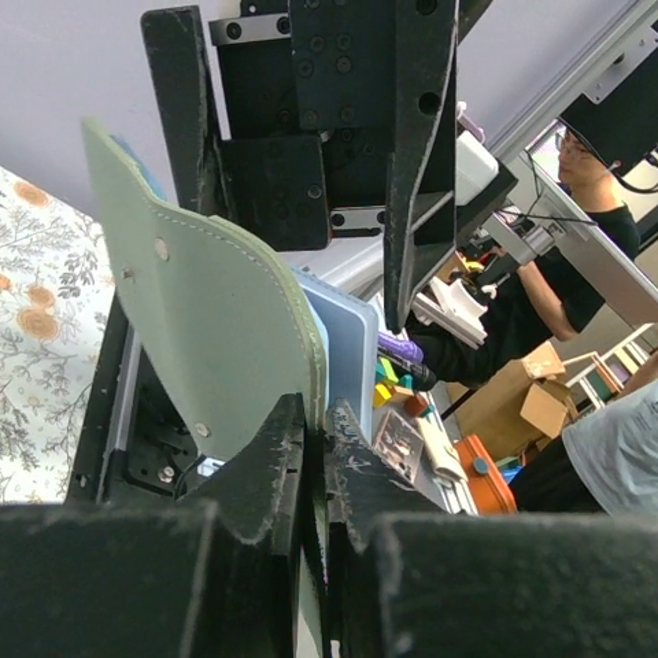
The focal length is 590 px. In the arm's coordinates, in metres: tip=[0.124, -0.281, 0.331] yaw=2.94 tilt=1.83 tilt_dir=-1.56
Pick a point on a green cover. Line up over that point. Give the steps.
Green cover: at (210, 295)
Where the gripper would land: below the image
Error right in the image ≈ -0.037 m
Error up in the image ≈ 0.014 m
Image right, in the arm's axes = (cos(yaw), sin(yaw)) = (cos(2.94), sin(2.94)) = (-0.980, 0.200)
Image up, in the arm's axes = (-sin(yaw), cos(yaw)) = (-0.200, -0.980)
Move = error right × image right + error up × image up = -0.037 × (-0.980, 0.200) + 0.014 × (-0.200, -0.980) = (0.033, -0.021) m
Target = tip + move = (0.124, -0.281) + (0.033, -0.021) = (0.157, -0.302) m
Distance to move = √(0.033² + (-0.021)²) = 0.039 m
Already lined up (within 0.02 m)? 0.039 ≥ 0.02, so no
